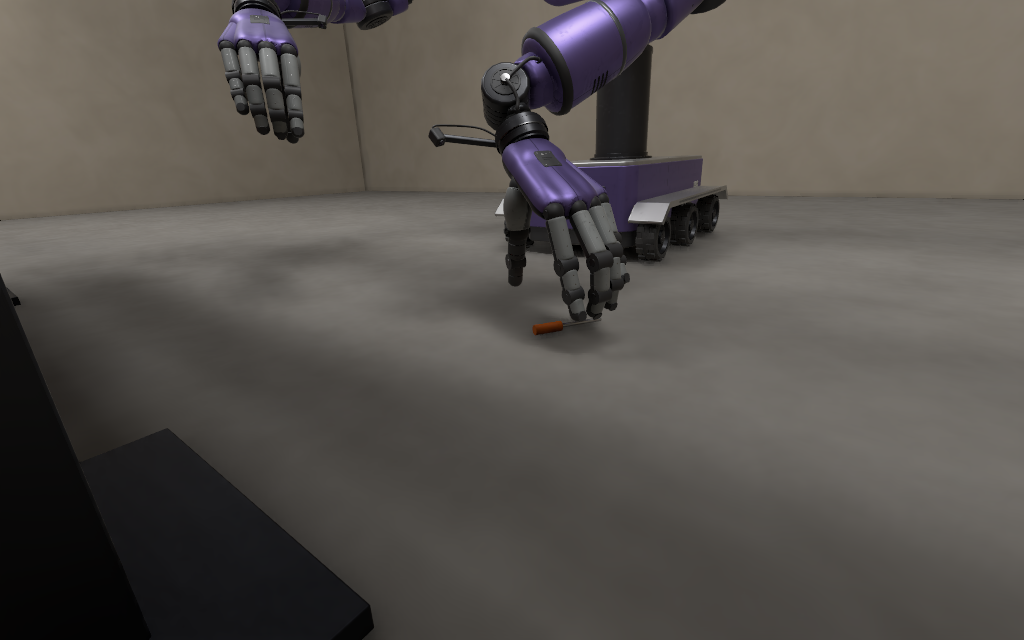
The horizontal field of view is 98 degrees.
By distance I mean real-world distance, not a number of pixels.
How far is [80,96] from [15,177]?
0.79 metres

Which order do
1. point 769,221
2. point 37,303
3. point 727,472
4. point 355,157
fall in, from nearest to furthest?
point 727,472 → point 37,303 → point 769,221 → point 355,157

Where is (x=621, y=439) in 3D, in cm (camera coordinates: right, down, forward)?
(11.6, 12.7, 47.6)

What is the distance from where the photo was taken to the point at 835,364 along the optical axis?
62.7 centimetres

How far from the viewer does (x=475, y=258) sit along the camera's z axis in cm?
141.3

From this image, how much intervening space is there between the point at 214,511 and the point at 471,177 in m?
4.64

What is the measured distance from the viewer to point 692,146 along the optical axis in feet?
10.99

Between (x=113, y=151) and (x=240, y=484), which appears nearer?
(x=240, y=484)

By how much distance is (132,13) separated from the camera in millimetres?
3714

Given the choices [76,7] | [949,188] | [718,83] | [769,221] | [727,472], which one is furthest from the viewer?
[76,7]

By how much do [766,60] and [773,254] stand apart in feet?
7.82

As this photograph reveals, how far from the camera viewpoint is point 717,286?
40.16 inches

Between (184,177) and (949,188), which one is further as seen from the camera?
(184,177)

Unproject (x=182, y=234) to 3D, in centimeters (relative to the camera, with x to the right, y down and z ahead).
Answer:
(-162.3, -42.1, 221.5)

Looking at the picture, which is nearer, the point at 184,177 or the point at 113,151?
the point at 113,151

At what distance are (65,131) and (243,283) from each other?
12.737 ft

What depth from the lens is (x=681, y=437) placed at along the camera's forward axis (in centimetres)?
47.6

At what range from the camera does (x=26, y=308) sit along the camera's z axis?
40.81 inches

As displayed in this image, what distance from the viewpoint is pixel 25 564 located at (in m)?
0.22

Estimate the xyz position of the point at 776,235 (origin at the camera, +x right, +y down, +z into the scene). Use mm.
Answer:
(958, -306, 1629)

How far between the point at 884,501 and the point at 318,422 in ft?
1.85

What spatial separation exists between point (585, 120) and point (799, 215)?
85.47 inches

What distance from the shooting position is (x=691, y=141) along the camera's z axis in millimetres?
3345
